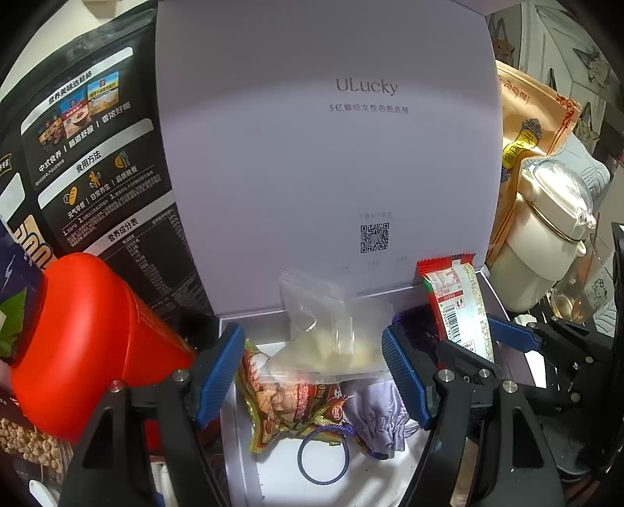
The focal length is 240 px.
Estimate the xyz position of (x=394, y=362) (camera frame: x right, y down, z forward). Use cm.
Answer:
(3.7, 4.4, 9.5)

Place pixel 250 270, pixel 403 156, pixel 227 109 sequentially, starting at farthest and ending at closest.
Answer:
pixel 250 270
pixel 403 156
pixel 227 109

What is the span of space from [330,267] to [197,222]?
0.084 metres

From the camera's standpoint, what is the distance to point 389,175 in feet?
0.404

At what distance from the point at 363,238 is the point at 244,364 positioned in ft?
0.353

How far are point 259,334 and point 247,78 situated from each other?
169mm

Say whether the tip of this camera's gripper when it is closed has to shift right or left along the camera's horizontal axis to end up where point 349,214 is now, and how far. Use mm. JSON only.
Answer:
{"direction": "right", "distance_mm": 22}

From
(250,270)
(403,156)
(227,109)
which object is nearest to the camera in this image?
(227,109)

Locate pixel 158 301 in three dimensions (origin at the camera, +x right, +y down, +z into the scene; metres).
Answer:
(-0.113, 0.028, 0.151)

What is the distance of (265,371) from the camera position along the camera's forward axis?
0.131 meters

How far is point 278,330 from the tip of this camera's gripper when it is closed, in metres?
0.054

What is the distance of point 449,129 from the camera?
4.37 inches

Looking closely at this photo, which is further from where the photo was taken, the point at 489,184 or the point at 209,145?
the point at 489,184

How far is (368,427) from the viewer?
0.429 ft

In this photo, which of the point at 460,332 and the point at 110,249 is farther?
the point at 460,332

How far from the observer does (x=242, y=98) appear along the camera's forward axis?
0.307 ft

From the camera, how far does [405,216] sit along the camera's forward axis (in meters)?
0.137

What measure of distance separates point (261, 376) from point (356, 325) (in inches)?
2.62

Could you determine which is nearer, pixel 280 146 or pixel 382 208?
pixel 280 146

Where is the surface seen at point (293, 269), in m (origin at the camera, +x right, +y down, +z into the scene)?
(-0.011, 0.003, 0.146)

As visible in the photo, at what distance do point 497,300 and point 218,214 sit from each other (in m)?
0.216

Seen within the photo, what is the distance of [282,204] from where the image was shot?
125 mm

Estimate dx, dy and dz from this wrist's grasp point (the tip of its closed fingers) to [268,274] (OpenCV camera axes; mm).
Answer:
(-26, -28, 15)

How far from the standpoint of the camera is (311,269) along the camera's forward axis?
0.147 meters

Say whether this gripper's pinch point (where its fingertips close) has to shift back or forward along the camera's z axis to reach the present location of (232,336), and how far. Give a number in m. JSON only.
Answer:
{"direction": "back", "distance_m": 0.029}

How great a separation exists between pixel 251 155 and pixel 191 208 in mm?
44

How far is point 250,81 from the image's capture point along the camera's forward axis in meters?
0.090
